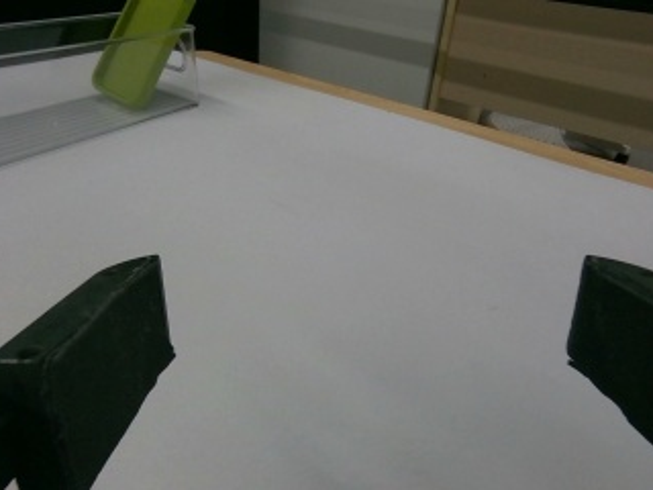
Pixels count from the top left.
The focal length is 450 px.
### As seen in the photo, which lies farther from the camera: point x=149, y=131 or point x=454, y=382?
point x=149, y=131

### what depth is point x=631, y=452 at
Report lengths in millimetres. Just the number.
171

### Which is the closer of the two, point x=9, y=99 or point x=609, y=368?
point x=609, y=368

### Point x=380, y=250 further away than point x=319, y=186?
No

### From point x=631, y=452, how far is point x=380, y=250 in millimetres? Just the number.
151

